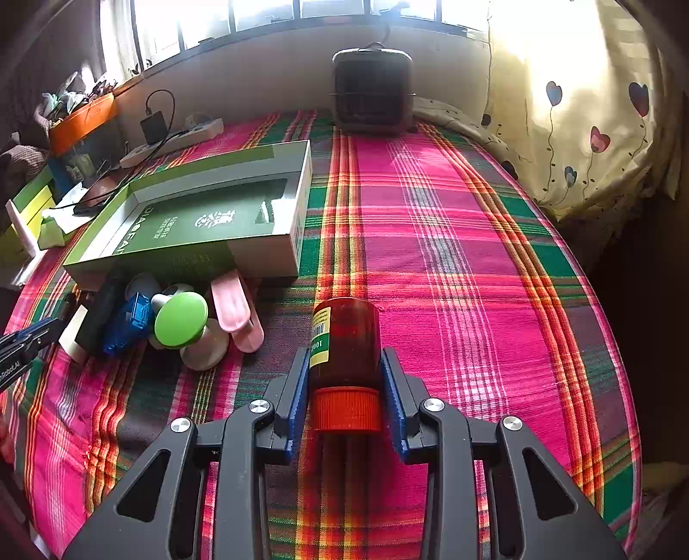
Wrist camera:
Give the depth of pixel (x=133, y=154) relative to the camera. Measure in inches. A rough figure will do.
15 inches.
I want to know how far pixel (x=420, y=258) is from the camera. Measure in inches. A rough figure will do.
7 inches.
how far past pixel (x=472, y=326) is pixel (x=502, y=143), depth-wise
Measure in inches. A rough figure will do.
8 inches.
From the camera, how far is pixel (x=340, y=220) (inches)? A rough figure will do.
8 inches.
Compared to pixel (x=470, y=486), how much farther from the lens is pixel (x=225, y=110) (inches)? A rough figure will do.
16 inches.
